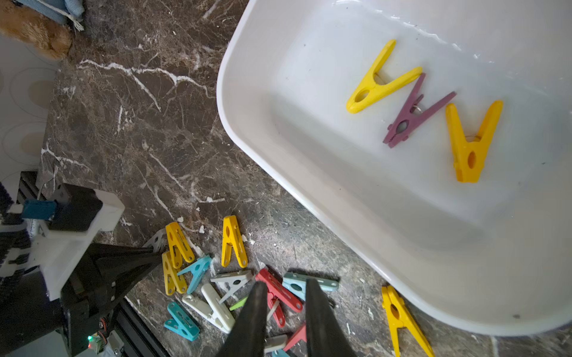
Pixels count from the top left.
Looking at the wrist camera feed, what's the up/down separation between the yellow clothespin @ (469, 153) and the gripper's pointing line? Tell me briefly.

Around 1.5 in up, I think.

To point the jaws dead-on at the orange-yellow clothespin @ (400, 319), how much should they move horizontally and vertically in the gripper frame? Tell me briefly.

Move 3.7 in right and 3.3 in down.

Robot, how far forward along the gripper's pointing direction is the purple clothespin @ (408, 120) from your fingertips? Tell me briefly.

That'd be 3.8 in.

wrist view, fingers at the purple clothespin @ (408, 120), up or down? Tell me briefly.

Go up.

How much do the fingers need to go left or right to get in line with the yellow clothespin @ (469, 153)? Tell me briefly.

Approximately 5.2 in right.

With respect to the gripper, is the purple clothespin @ (408, 120) located on the left or on the right? Tell me briefly.

My answer: right.

